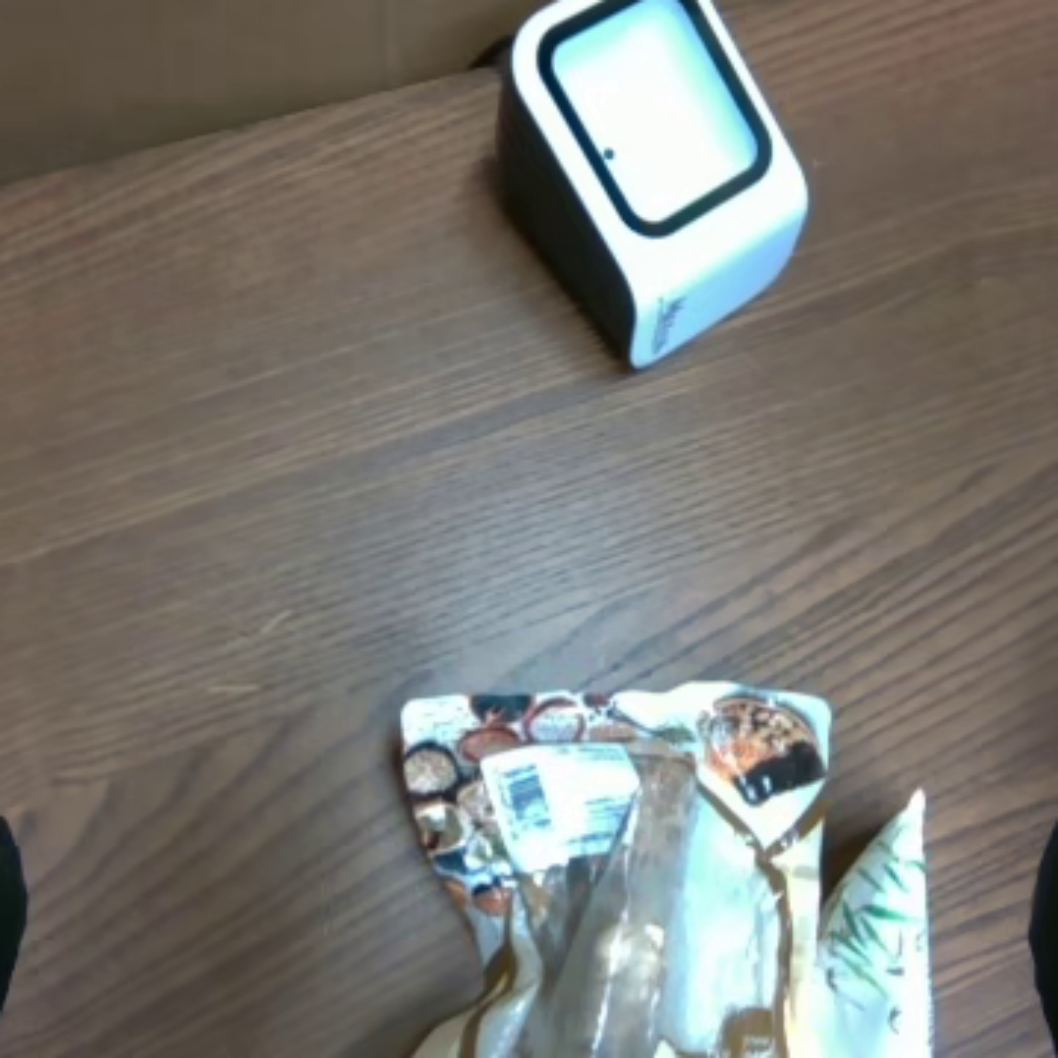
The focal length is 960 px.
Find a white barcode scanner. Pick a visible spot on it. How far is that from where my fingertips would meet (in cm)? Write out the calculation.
Where the fingertips would meet: at (504, 869), depth ≈ 9.5 cm
White barcode scanner: at (649, 172), depth ≈ 35.0 cm
Ahead = object depth - fingertip depth = 35.0 - 9.5 = 25.5 cm
Right of the fingertips ≈ 5.1 cm
Down from the fingertips ≈ -16.5 cm
Distance = √(ahead² + right² + down²) = √(25.5² + 5.1² + (-16.5)²) = 30.8 cm
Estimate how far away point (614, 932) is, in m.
0.299
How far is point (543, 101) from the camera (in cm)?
33.9
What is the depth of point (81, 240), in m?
0.400
